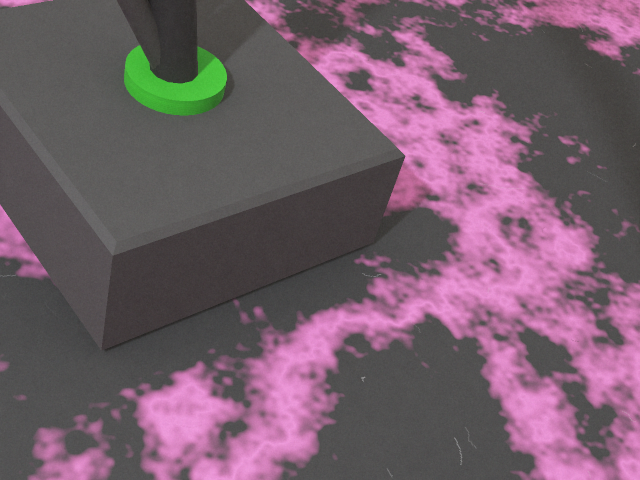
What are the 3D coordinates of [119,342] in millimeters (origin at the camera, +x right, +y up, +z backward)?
(-53, -27, -262)

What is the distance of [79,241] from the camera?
0.248m

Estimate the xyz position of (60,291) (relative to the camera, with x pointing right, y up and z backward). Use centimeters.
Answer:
(-7.1, -1.4, -27.0)

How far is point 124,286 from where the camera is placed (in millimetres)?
246

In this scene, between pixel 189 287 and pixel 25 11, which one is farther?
pixel 25 11

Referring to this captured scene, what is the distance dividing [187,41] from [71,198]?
5.6 centimetres

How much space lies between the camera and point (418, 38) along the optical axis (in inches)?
16.14

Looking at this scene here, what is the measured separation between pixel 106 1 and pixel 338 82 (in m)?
0.101

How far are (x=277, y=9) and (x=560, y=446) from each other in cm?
21.4

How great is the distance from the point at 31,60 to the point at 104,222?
0.066 metres

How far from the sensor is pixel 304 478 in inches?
9.75

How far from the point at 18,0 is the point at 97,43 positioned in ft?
0.307

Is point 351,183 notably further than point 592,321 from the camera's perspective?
No

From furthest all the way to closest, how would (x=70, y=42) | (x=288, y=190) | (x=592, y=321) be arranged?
(x=592, y=321) > (x=70, y=42) > (x=288, y=190)

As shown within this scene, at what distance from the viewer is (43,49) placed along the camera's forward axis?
281mm

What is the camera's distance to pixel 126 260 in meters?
0.239

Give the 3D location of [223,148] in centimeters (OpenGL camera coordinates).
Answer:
(-2.6, 2.5, -26.8)

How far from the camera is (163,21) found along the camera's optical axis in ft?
0.863

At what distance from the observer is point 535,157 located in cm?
36.9

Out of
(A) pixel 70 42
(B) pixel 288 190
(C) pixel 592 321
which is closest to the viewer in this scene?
(B) pixel 288 190

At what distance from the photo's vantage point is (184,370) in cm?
26.3

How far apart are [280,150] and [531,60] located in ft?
0.601
